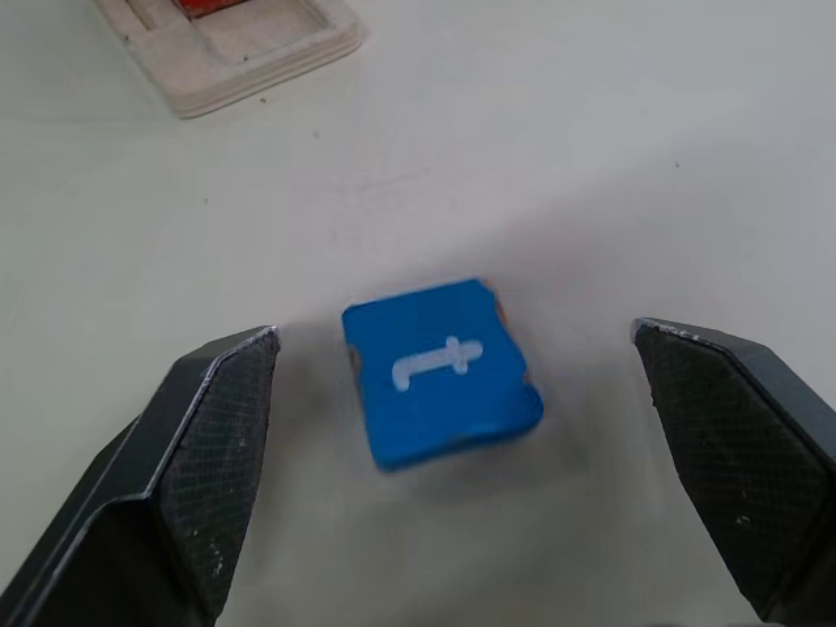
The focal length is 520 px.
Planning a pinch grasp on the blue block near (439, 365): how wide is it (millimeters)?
31
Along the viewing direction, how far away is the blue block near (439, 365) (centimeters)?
9.5
